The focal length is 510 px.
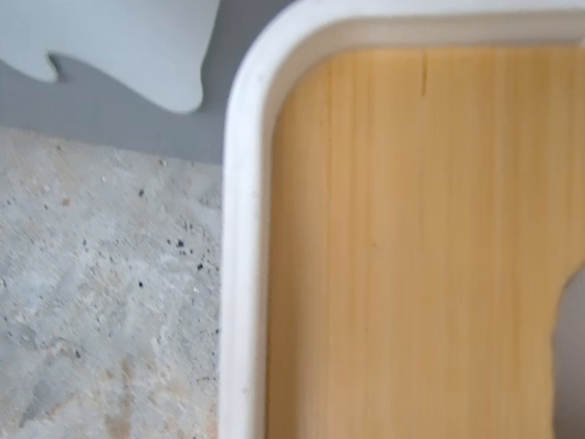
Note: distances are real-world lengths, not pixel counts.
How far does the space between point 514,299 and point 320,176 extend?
36 millimetres

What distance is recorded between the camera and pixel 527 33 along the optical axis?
0.081m

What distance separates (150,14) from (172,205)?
91 millimetres

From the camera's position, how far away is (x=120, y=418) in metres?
0.201

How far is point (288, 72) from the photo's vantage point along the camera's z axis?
0.087 meters

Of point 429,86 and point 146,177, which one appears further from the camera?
point 146,177

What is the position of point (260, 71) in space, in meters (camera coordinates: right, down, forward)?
(-0.004, -0.020, 0.086)

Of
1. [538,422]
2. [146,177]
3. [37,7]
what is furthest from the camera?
[146,177]

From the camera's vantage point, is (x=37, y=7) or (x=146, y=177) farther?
(x=146, y=177)

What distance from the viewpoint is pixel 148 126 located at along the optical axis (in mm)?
204

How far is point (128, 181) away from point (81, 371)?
0.245ft

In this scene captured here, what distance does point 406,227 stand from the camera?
82mm

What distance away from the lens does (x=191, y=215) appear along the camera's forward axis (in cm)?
22.0

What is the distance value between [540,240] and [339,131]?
1.42 inches

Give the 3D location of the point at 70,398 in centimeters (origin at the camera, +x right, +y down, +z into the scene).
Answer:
(-8.6, 6.7, 21.2)

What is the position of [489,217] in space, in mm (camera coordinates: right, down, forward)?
(31, 0, 79)

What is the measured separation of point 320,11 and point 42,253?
19.5 cm

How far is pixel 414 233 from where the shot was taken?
8.1 cm

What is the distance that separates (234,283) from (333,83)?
0.033 m

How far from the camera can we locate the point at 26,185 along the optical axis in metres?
0.257

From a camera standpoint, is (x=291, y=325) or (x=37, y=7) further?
(x=37, y=7)

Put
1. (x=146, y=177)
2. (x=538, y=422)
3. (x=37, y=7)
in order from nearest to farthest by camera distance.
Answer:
1. (x=538, y=422)
2. (x=37, y=7)
3. (x=146, y=177)

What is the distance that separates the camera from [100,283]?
0.225 m
